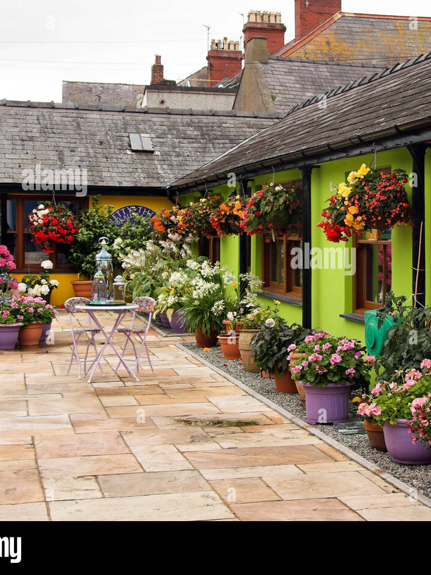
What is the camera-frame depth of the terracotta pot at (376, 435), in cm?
652.3
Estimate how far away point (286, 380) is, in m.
8.922
